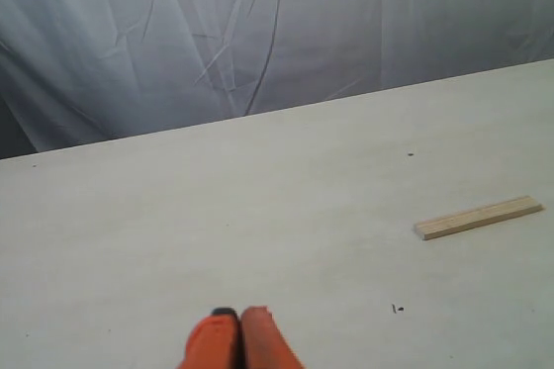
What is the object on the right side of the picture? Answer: A flat strip of light wood
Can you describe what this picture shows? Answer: A reddish-orange gripper reaches in over a pale tabletop with a small strip of wood on it, and a wrinkled grey sheet hangs behind.
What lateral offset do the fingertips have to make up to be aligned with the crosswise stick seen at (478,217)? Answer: right 8.1 inches
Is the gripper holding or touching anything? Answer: No, the gripper doesn't appear to be holding or touching anything.
